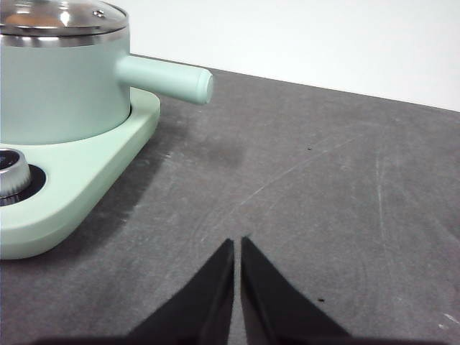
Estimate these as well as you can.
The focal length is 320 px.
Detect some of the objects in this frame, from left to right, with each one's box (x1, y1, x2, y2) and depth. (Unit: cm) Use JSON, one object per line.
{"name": "mint green pot", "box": [0, 15, 213, 144], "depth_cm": 25.6}
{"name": "mint green stove", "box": [0, 0, 213, 259], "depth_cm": 27.2}

